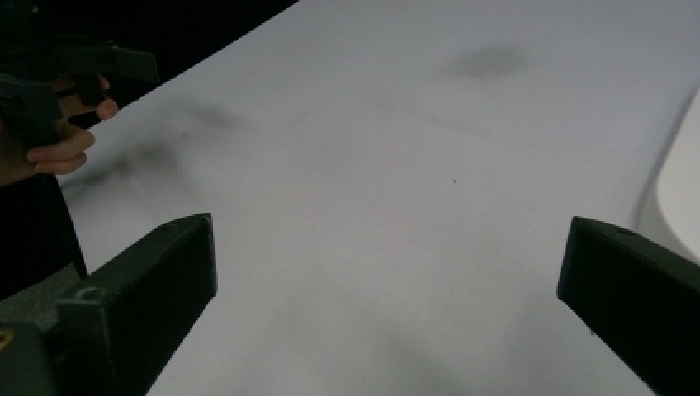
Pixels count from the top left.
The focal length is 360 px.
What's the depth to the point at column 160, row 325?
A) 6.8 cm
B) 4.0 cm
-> A)
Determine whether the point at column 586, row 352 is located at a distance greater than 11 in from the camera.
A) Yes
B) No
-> B)
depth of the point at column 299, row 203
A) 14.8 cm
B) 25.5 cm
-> B)
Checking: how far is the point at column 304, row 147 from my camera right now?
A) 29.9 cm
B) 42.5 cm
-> A)
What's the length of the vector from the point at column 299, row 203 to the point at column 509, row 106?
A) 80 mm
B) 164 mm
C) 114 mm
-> B)
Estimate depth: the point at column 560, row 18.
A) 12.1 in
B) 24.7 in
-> A)
